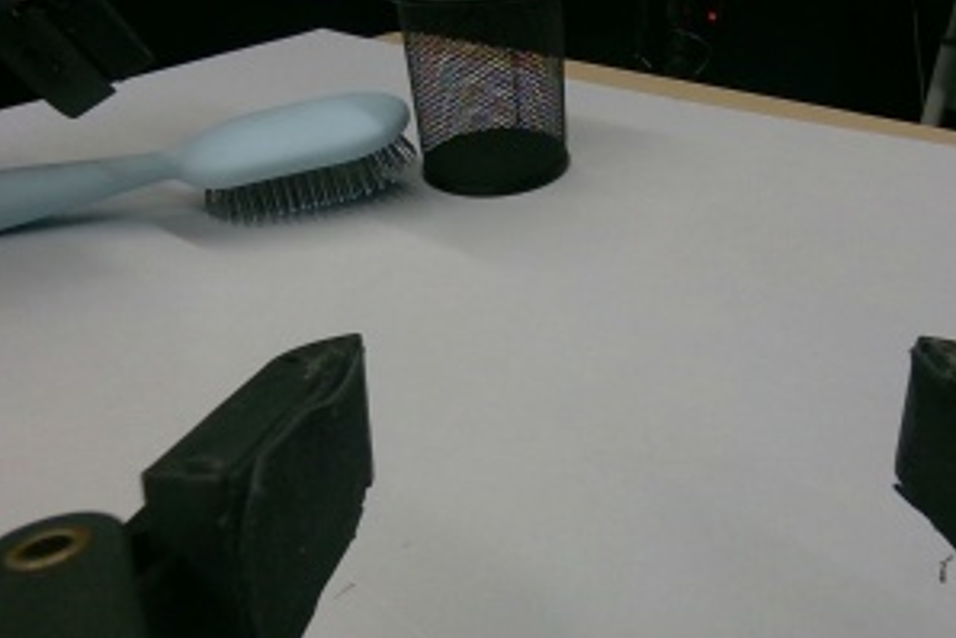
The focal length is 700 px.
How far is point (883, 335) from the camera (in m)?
0.26
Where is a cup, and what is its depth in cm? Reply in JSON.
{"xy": [482, 24], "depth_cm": 31.4}
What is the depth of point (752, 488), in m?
0.20
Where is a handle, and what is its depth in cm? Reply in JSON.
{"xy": [1, 200], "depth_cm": 34.3}
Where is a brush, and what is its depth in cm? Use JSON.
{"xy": [303, 158], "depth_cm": 32.4}
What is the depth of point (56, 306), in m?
0.30
